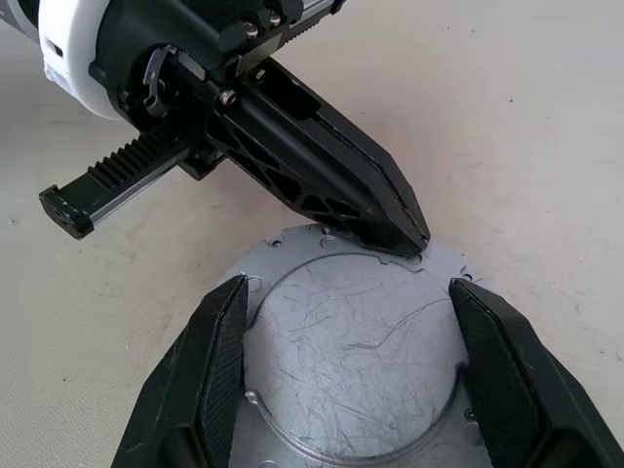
Looking at this photo, what's the depth of the motor housing at (356, 366)? (in centimetres)

9.1 centimeters.

At what distance from the camera does the spot at pixel (332, 133) appear? (in centimetres)

10.8 centimeters.

Please report the distance between the lens and the spot at pixel (164, 262). (in centimetres)

14.8 centimeters.

